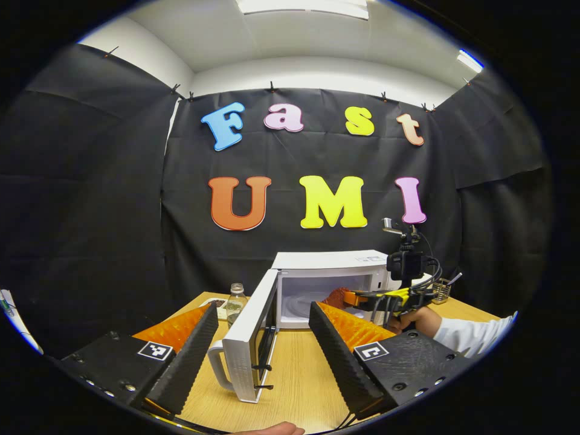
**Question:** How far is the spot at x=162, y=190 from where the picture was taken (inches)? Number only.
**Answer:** 31.8

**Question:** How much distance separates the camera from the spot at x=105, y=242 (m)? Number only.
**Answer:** 0.492

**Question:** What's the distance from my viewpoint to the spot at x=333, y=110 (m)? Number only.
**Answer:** 0.984

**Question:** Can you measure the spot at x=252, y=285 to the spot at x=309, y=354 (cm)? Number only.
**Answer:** 54.7

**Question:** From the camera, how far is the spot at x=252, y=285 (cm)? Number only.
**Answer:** 85.9

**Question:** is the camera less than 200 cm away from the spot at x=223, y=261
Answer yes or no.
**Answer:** Yes.

